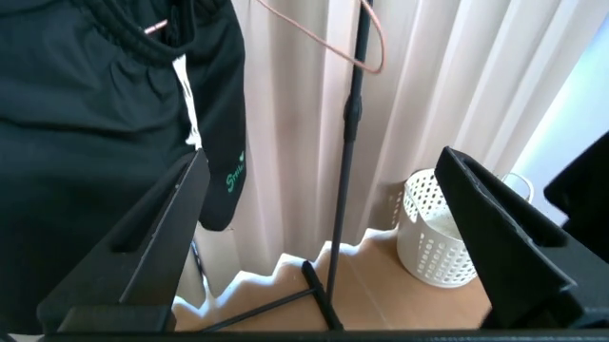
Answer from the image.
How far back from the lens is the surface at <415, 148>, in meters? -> 1.094 meters
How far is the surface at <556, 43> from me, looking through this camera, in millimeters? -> 1009 millimeters
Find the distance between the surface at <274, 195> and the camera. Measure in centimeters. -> 101.2 centimeters
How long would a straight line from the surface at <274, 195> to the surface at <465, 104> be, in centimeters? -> 71.6 centimeters
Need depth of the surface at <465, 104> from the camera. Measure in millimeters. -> 1057 millimeters
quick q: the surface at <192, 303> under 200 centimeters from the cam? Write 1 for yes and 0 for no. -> 1
